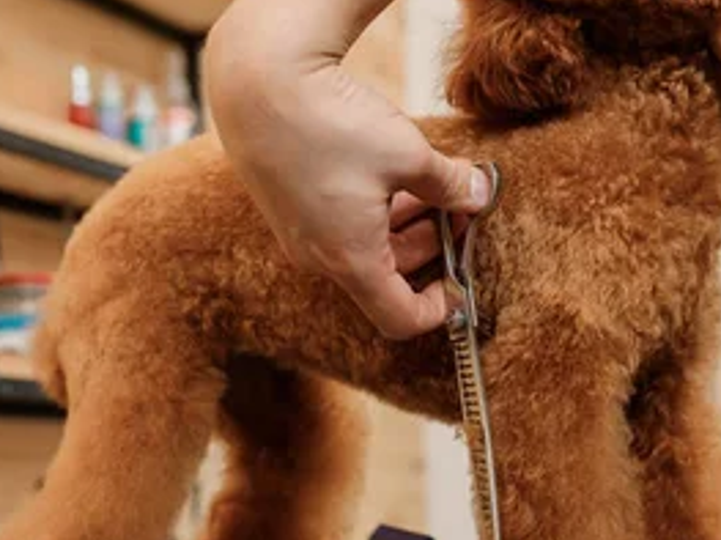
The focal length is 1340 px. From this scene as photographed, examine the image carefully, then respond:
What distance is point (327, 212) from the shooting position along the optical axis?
0.69 metres

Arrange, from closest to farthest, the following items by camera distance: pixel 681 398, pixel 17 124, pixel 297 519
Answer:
1. pixel 681 398
2. pixel 297 519
3. pixel 17 124

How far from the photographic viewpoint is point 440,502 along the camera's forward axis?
3.11m

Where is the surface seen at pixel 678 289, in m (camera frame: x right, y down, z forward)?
(0.18, 0.01, 0.76)

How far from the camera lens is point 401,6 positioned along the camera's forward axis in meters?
3.22

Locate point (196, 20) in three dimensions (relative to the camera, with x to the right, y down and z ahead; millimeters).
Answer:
(-275, -421, 2346)

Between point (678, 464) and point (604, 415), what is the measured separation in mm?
102

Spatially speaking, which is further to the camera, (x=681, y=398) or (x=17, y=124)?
(x=17, y=124)

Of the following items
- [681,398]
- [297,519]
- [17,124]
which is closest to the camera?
[681,398]

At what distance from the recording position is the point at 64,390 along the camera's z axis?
41.5 inches

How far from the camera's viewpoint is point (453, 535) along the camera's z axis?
301 cm

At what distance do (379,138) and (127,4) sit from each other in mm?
1658

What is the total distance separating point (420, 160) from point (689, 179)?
17 centimetres

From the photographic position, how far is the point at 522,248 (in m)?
0.76

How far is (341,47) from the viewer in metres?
0.71

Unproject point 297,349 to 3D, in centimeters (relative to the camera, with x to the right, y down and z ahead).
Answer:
(-4, 5, 92)

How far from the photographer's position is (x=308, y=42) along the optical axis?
2.26 ft

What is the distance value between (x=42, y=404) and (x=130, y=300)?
36.5 inches

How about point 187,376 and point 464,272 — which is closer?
point 464,272

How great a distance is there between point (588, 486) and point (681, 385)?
13 centimetres

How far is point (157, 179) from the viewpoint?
0.98m

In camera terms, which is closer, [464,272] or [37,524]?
[464,272]

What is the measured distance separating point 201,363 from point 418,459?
222cm
